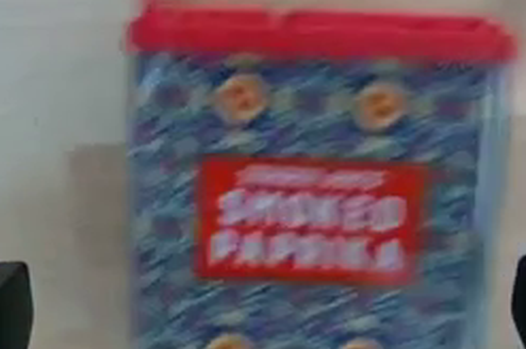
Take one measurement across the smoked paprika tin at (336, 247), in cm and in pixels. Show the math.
Physical size ≈ 5.7 cm
Opposite edges: (133, 235), (488, 256)
Size in the image = √((488 - 133)² + (256 - 235)²) = 356 px
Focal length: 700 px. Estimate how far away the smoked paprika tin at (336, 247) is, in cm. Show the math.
Depth = focal length × physical size / size in the image = 700 × 5.7 / 356 = 11.2 cm
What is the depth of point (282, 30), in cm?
10.6
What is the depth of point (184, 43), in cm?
10.7
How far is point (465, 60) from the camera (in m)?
0.104
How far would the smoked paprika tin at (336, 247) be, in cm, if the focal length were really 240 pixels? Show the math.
Depth = focal length × physical size / size in the image = 240 × 5.7 / 356 = 3.8 cm
